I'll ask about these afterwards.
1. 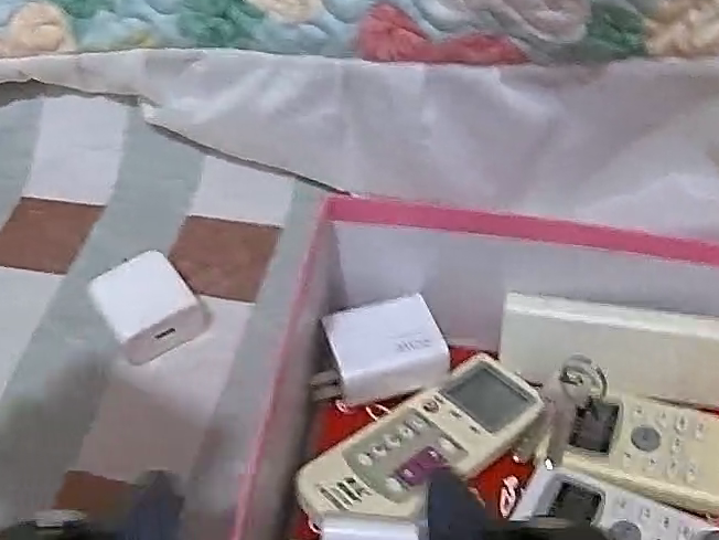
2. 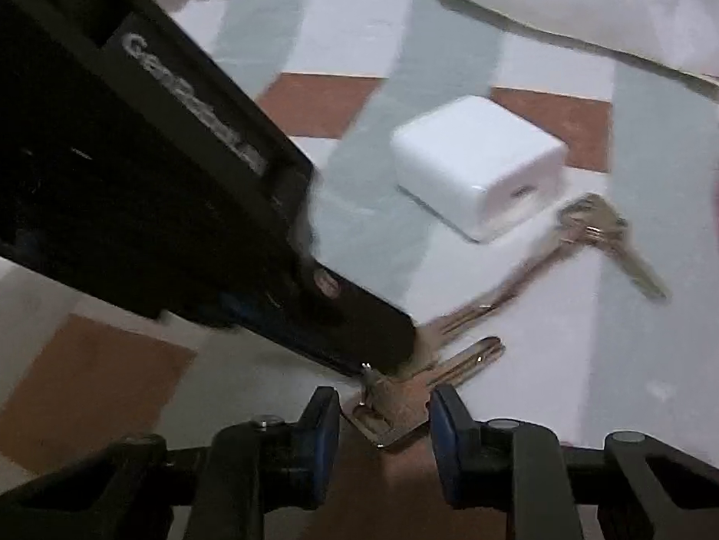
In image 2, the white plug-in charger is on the right.
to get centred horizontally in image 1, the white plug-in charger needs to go right.
